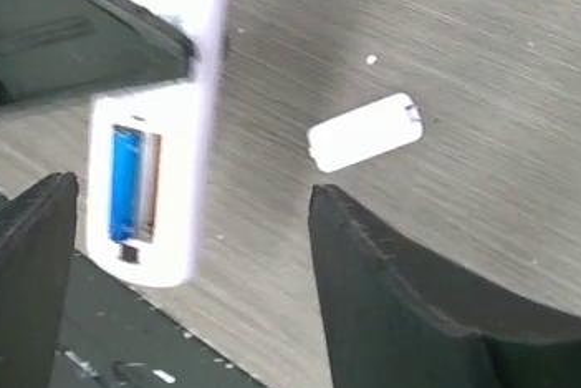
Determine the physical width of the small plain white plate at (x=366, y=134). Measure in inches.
1.1 in
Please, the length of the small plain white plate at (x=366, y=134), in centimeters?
6.2 cm
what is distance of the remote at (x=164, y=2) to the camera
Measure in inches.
8.2 in
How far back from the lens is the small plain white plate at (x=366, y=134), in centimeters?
35.5 cm
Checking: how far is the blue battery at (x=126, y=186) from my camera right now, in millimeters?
235 mm
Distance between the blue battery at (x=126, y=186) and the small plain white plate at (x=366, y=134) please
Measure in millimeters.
168 mm
